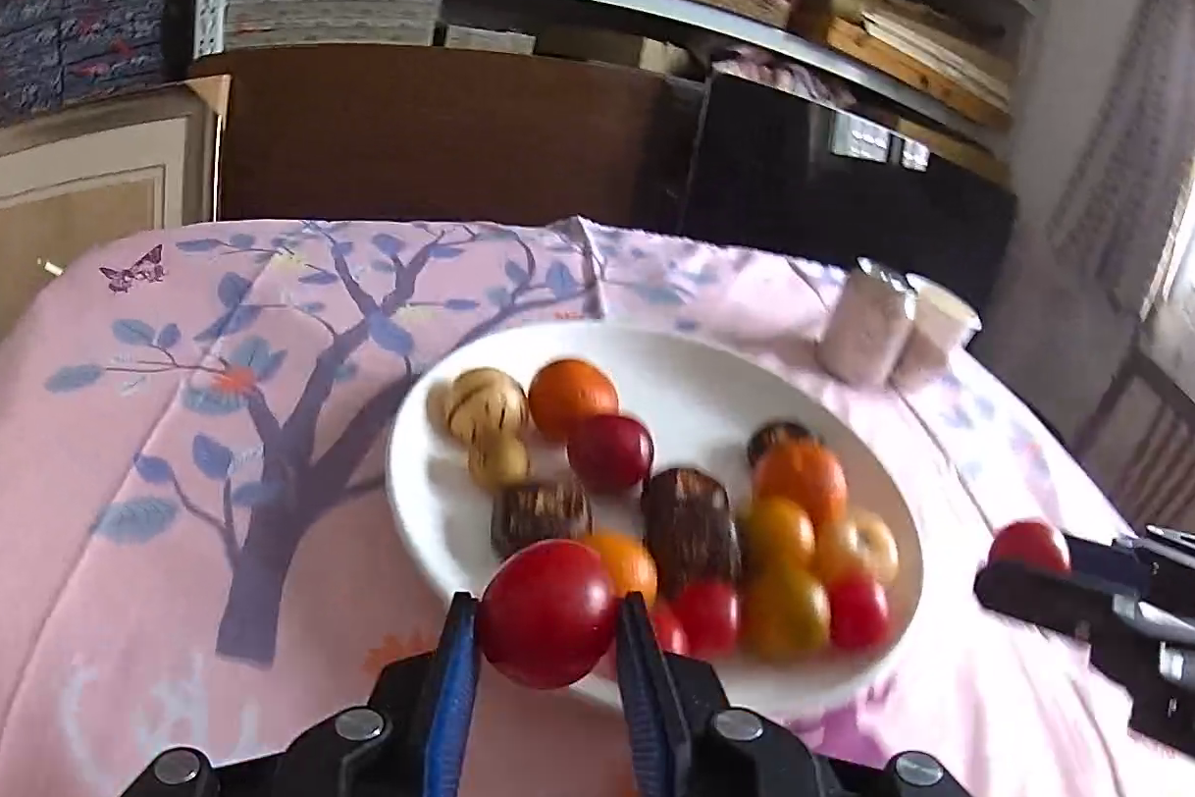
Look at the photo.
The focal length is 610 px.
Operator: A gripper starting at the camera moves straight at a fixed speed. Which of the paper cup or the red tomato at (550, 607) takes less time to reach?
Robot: the red tomato
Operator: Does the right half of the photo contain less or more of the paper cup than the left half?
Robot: more
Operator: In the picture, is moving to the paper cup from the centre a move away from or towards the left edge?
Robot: away from
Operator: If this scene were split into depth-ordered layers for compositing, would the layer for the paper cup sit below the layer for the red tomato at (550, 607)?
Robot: yes
